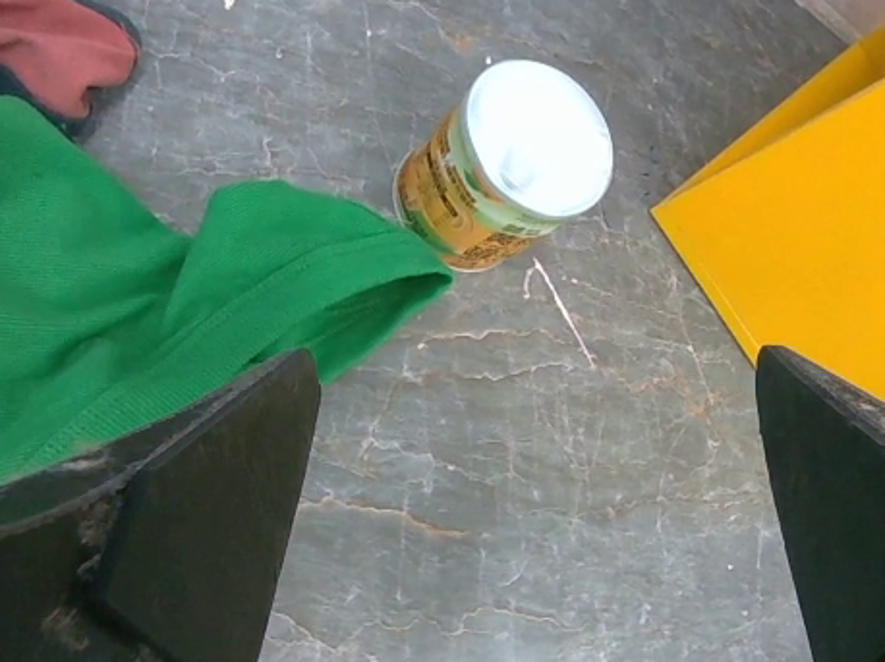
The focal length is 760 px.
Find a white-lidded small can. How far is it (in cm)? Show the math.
Location: (518, 161)
Edges: (449, 113), (562, 221)
Size in pixels = √((562 - 449)² + (221 - 113)²) = 156 px
True size ≈ 6.7 cm
Distance from the camera = focal length · true size / size in pixels = 760 · 6.7 / 156 = 32.6 cm
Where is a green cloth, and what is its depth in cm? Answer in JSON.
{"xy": [76, 317], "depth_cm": 25.8}
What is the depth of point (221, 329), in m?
0.271
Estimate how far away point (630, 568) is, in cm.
38.8
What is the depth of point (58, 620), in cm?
7.1
